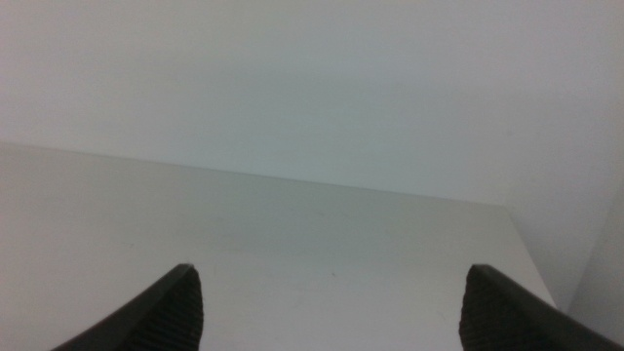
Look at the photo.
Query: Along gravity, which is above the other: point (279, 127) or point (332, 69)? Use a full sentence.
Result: The one that's higher is point (332, 69).
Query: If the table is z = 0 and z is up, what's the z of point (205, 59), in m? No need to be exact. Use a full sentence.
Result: Measured up from the table, point (205, 59) is at 0.17 metres.
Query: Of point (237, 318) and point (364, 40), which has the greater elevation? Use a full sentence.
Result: Of point (237, 318) and point (364, 40), point (364, 40) is higher.
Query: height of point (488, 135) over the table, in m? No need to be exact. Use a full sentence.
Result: Relative to the table, the height of point (488, 135) is 0.10 metres.
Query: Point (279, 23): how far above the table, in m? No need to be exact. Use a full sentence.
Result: Measured up from the table, point (279, 23) is at 0.22 metres.
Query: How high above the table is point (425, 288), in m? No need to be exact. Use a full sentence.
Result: Measured up from the table, point (425, 288) is at 0.00 metres.
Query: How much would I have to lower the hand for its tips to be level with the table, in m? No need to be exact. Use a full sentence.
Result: The tool tip's height over the table is 0.21 metres.
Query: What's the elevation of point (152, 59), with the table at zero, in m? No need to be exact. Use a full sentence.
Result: Measured up from the table, point (152, 59) is at 0.16 metres.
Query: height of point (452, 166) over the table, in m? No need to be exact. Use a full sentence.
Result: Measured up from the table, point (452, 166) is at 0.05 metres.
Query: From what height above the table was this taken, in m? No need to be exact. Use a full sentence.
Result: The lens's height over the table is 0.29 metres.
